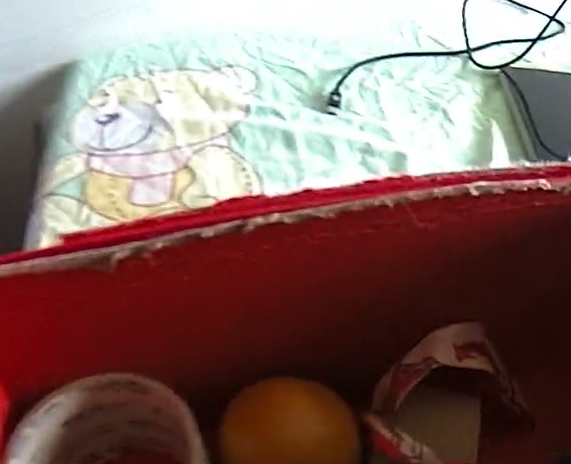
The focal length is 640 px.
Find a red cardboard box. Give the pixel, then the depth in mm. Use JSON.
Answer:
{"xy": [398, 269], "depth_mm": 232}

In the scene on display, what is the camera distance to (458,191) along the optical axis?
0.212 m

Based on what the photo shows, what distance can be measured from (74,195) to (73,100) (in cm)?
14.0

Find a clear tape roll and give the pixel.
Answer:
(111, 442)

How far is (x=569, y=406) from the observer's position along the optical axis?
0.931ft

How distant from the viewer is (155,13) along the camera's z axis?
1.921 feet

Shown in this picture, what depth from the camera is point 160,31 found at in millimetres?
598

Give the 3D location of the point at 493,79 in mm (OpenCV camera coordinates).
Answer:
(175, -138, 525)

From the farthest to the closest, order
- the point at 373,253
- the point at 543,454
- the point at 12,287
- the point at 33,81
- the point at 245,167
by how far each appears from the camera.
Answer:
the point at 33,81, the point at 245,167, the point at 543,454, the point at 373,253, the point at 12,287

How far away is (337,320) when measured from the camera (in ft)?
0.806

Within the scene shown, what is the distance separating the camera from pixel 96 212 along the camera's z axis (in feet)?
1.358

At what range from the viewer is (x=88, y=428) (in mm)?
257

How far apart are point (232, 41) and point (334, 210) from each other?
1.381 ft

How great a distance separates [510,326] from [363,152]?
208 mm

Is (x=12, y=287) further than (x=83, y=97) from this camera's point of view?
No

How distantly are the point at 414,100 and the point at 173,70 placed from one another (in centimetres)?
21.0

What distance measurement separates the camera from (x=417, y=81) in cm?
52.4

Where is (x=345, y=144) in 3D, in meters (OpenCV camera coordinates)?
(0.042, -0.063, 0.456)

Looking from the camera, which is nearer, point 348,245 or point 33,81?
point 348,245
